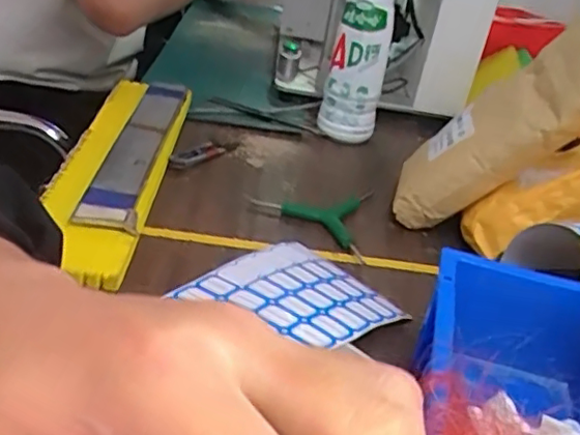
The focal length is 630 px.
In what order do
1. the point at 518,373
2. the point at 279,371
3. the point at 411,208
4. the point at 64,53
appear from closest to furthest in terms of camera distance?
the point at 279,371 → the point at 518,373 → the point at 411,208 → the point at 64,53

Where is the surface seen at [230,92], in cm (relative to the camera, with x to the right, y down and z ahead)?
(-7.8, -16.3, 83.5)

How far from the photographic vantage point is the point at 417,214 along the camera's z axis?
57.3 centimetres

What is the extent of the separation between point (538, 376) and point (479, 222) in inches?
6.50

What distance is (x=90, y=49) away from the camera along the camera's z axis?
34.31 inches

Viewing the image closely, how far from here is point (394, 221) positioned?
23.10 inches

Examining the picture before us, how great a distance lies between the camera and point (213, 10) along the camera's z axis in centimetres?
115.2

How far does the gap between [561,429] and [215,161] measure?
408 mm

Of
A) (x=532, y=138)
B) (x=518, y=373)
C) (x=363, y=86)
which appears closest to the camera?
(x=518, y=373)

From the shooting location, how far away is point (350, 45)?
0.690 m

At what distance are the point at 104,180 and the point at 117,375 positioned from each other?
44.7 cm

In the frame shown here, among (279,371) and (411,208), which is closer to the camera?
(279,371)

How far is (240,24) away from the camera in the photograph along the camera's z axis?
3.617ft

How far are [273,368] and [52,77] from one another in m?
0.819

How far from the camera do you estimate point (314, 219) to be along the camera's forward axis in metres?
0.570

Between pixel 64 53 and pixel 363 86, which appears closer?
pixel 363 86

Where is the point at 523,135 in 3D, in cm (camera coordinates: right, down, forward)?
(18.7, -6.6, 50.1)

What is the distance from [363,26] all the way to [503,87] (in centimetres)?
18.0

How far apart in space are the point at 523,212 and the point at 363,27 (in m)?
0.286

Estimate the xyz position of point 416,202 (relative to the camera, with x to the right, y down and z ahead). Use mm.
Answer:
(114, -14, 567)

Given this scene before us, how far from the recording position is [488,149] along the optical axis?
1.722ft

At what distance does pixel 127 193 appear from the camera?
527 millimetres

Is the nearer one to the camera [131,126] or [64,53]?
[131,126]
